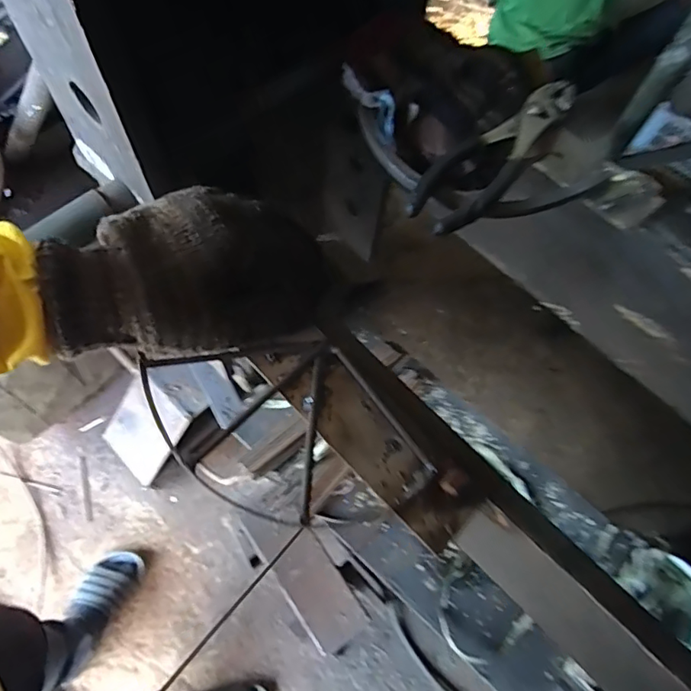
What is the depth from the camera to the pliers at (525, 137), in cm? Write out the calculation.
Opposite edges: (411, 217), (567, 82)
True span parallel to the image plane ≈ 16.3 cm
Apparent span = sqrt((567 - 411)^2 + (217 - 82)^2) = 206 px
Focal length ≈ 540 px
Distance = focal length * true span / apparent span = 540 * 16.3 / 206 = 42.7 cm
